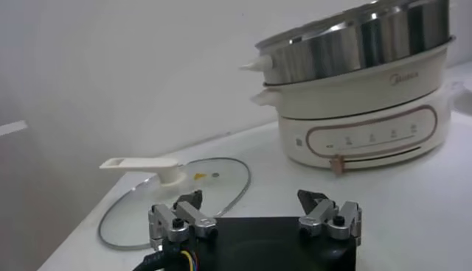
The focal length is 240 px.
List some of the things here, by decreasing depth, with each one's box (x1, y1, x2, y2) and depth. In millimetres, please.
glass pot lid: [98, 158, 251, 250]; 456 mm
white electric cooker: [242, 0, 454, 173]; 308 mm

